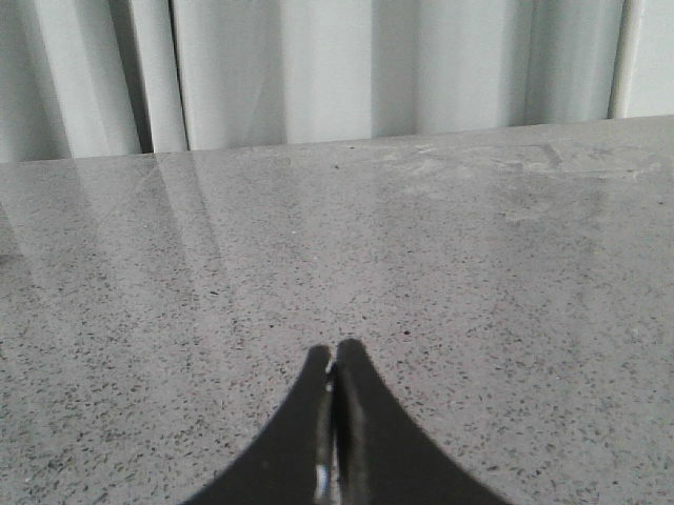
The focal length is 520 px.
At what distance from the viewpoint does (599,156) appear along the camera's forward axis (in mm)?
522

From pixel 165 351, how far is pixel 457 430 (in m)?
0.153

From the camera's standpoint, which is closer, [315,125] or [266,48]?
[266,48]

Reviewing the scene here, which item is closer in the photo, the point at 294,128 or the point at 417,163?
the point at 417,163

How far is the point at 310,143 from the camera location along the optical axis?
64.9 centimetres

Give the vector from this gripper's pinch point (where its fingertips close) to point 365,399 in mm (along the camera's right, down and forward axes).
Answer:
(2, -5, -30)

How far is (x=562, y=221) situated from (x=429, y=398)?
22.0 cm

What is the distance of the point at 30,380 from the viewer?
10.25 inches

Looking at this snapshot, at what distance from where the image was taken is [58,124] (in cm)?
66.1

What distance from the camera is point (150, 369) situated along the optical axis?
0.857ft

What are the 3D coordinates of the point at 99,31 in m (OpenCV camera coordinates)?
(-0.264, -0.237, 0.592)

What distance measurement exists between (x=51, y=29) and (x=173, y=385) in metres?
0.519

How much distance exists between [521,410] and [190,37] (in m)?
0.537

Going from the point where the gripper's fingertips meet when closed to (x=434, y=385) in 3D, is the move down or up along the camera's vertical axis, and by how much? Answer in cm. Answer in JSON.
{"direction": "down", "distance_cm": 3.4}

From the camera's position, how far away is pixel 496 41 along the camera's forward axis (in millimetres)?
610

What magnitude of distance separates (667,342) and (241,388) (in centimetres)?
20.6

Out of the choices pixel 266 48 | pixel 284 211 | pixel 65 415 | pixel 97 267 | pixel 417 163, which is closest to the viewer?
pixel 65 415

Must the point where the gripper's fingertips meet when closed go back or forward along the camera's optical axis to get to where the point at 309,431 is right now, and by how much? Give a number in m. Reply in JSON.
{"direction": "back", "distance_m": 0.039}

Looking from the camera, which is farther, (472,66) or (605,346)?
(472,66)

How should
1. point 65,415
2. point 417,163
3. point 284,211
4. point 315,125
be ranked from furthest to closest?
1. point 315,125
2. point 417,163
3. point 284,211
4. point 65,415

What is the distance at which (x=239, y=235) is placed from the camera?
0.407 meters

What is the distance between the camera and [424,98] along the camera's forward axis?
2.121ft

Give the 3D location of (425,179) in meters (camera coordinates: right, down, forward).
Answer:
(0.089, -0.058, 0.497)

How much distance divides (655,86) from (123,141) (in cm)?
65.1

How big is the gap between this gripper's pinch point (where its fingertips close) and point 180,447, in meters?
0.129

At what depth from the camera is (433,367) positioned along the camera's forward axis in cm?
24.9

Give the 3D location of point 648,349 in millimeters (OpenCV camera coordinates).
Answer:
(150, 52, 250)
